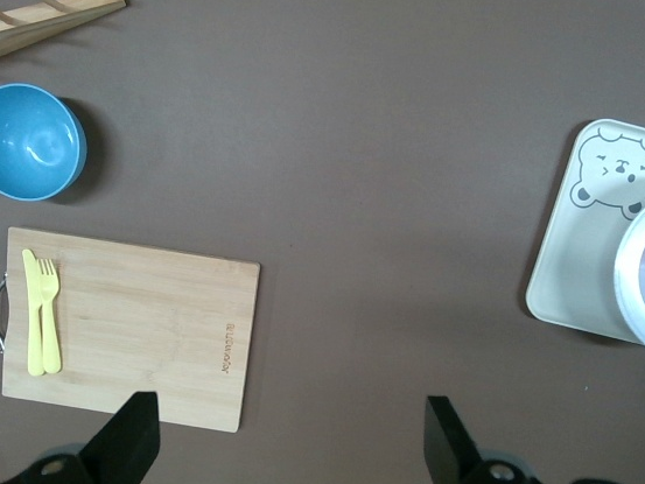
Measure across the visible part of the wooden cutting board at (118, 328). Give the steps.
Physical size: about 32.6 cm
Opposite edges: (9, 312), (249, 348)
Size in pixels = sqrt((249 - 9)^2 + (348 - 312)^2) = 243 px
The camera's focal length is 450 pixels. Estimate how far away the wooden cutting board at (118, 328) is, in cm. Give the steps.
Depth = focal length * physical size / size in pixels = 450 * 32.6 / 243 = 60.4 cm
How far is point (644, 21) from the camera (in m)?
0.544
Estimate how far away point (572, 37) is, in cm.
54.8
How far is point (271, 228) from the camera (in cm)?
58.9
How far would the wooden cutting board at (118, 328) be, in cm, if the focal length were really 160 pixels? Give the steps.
Depth = focal length * physical size / size in pixels = 160 * 32.6 / 243 = 21.5 cm
